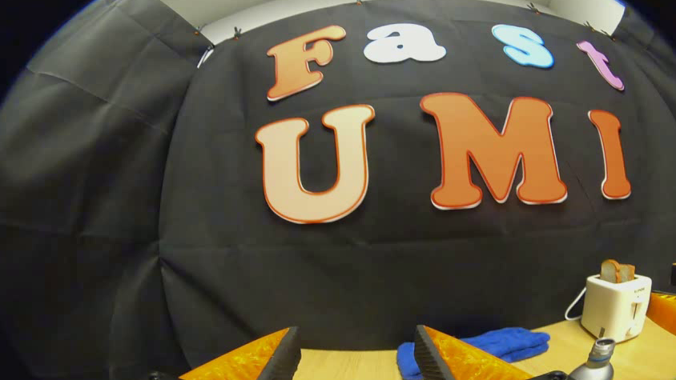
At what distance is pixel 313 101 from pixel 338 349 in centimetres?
76.3

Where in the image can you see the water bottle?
(597,368)

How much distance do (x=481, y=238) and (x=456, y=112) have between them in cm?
34.0

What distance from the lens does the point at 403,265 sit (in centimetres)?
54.4

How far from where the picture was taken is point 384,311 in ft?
1.777

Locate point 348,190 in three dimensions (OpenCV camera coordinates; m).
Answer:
(0.025, 0.002, 0.596)

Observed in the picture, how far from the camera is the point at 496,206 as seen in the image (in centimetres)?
49.4

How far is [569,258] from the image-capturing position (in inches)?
16.29

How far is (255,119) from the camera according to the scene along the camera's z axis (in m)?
0.710

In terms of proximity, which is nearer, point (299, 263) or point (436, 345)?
point (436, 345)

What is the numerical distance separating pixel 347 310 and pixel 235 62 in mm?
990

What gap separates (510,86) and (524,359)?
78.0 cm

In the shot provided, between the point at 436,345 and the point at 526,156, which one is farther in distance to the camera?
the point at 526,156

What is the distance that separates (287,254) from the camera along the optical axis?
0.610 m

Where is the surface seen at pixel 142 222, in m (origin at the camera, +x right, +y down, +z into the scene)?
(-0.548, 0.076, 0.562)

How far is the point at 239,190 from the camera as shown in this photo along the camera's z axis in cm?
66.8

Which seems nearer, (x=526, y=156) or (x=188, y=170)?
(x=526, y=156)

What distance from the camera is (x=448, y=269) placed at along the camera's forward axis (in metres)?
0.514
